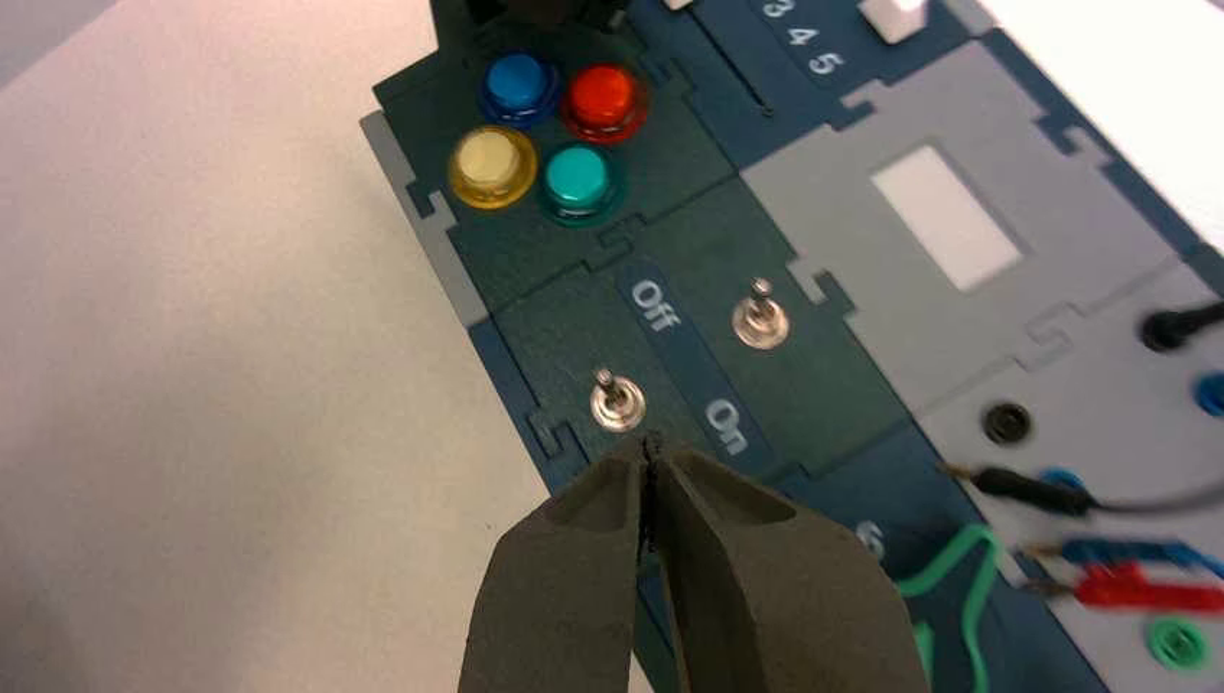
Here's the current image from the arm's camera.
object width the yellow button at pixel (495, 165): 3 cm.
